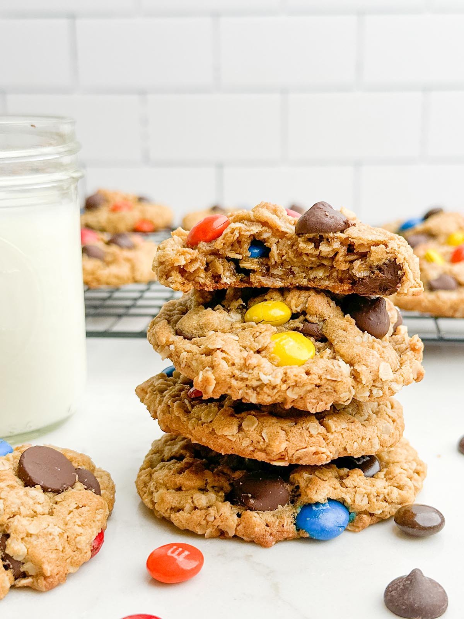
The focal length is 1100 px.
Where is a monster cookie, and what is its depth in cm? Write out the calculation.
Pixel: (274, 491)
Endpoints: (138, 491), (415, 493)
Size in pixels = √((415 − 138)² + (493 − 491)²) = 277 px
Actual size ≈ 7.1 cm
Distance from the camera = focal length × actual size / size in pixels = 1100 × 7.1 / 277 = 28.2 cm
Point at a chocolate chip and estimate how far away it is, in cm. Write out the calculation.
Pixel: (46, 469)
Endpoints: (19, 459), (75, 479)
Size in pixels = √((75 − 19)² + (479 − 459)²) = 59 px
Actual size ≈ 1.5 cm
Distance from the camera = focal length × actual size / size in pixels = 1100 × 1.5 / 59 = 28.0 cm
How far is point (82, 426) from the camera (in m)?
0.348
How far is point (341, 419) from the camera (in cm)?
27.7
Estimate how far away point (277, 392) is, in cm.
26.2
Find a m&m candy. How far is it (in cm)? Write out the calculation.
Pixel: (174, 563)
Endpoints: (147, 567), (203, 558)
Size in pixels = √((203 − 147)² + (567 − 558)²) = 57 px
Actual size ≈ 1.4 cm
Distance from the camera = focal length × actual size / size in pixels = 1100 × 1.4 / 57 = 27.0 cm
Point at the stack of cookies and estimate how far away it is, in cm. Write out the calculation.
Pixel: (282, 376)
Endpoints: (265, 544), (297, 212)
Size in pixels = √((297 − 265)² + (544 − 212)²) = 334 px
Actual size ≈ 8.5 cm
Distance from the camera = focal length × actual size / size in pixels = 1100 × 8.5 / 334 = 28.0 cm
